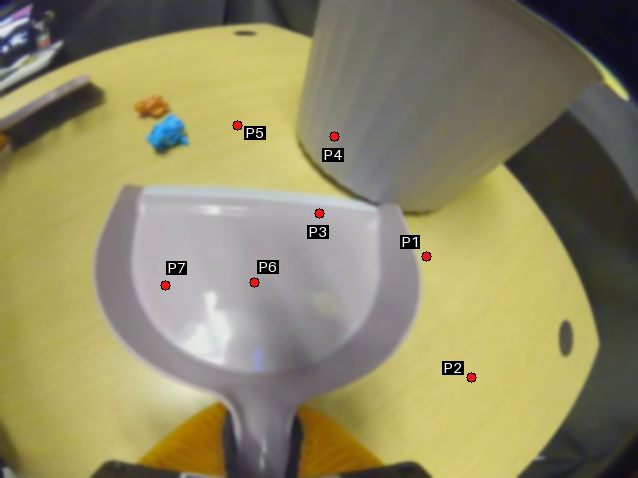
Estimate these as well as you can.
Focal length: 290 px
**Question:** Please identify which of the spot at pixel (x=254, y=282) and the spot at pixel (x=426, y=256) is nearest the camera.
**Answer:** The spot at pixel (x=254, y=282)

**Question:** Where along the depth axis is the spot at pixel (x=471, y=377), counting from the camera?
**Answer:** 8.5 inches

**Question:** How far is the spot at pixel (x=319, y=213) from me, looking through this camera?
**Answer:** 8.5 inches

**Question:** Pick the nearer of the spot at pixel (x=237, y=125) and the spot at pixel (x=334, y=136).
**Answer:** The spot at pixel (x=334, y=136)

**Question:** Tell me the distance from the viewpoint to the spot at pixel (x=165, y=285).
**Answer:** 6.4 inches

